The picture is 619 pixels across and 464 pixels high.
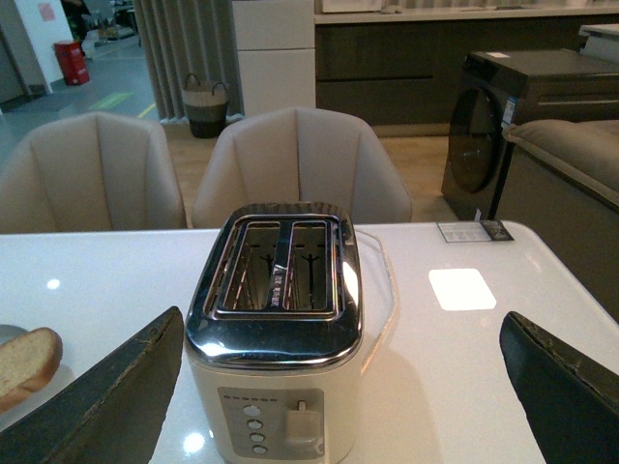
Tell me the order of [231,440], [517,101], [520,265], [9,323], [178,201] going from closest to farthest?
[231,440] → [9,323] → [520,265] → [178,201] → [517,101]

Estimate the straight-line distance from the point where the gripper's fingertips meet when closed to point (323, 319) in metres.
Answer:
0.22

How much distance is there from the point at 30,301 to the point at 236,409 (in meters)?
0.50

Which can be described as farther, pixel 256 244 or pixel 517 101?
pixel 517 101

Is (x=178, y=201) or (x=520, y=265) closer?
(x=520, y=265)

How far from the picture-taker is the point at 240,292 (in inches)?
14.81

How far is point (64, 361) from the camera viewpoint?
0.52 metres

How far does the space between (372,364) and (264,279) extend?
18.7 centimetres

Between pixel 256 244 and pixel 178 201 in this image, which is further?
pixel 178 201

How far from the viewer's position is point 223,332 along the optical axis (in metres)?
0.31

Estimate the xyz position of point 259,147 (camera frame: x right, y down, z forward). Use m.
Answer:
(-0.117, -0.209, 0.906)

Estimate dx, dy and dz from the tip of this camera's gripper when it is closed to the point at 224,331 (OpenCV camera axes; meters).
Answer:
(-0.075, 0.053, 0.205)

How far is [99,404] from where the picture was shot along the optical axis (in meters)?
0.07

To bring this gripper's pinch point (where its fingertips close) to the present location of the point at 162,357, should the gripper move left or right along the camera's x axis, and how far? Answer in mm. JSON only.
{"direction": "left", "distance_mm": 41}

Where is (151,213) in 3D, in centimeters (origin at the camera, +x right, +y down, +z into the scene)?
(-38.6, -5.7, 93.8)

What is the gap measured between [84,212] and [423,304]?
33.81 inches

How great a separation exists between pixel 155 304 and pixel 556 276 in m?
0.67

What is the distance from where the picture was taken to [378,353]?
1.710ft

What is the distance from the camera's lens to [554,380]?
8.1 cm

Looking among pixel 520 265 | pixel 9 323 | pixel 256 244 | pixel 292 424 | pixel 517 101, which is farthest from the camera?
pixel 517 101

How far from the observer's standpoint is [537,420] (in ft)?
0.28

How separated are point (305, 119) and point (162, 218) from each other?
0.41m

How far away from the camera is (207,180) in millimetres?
858

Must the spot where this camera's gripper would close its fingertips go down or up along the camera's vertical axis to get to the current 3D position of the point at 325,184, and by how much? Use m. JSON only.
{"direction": "up", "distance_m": 0.150}

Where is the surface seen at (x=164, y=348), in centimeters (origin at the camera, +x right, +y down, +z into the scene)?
(-3.3, 2.5, 8.6)

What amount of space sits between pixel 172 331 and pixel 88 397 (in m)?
0.03

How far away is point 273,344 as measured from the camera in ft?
0.96
